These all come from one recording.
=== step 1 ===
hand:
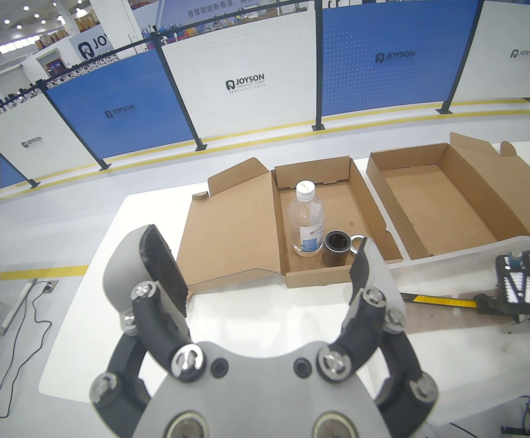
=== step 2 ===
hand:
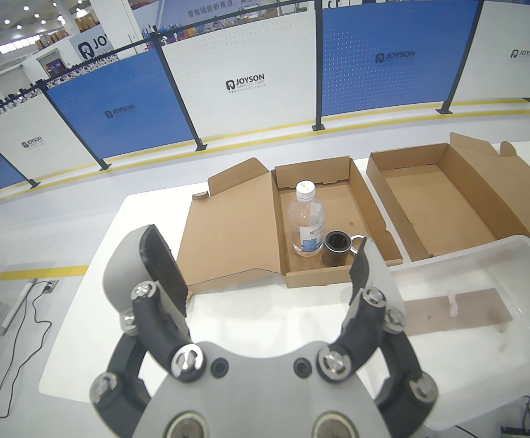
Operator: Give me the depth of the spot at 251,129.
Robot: 2.43 metres.
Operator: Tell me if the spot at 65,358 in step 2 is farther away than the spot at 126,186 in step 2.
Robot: No.
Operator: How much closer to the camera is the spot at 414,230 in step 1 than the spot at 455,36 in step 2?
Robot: 1.22 metres.
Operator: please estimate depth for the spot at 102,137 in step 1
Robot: 2.49 metres.
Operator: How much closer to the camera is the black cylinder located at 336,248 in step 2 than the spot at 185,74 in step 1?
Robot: 1.58 metres.
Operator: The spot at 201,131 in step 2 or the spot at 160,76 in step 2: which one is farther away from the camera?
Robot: The spot at 201,131 in step 2.
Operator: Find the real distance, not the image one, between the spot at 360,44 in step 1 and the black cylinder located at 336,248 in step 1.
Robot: 2.37 metres.
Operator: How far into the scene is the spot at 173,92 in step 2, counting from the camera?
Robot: 2.10 metres.
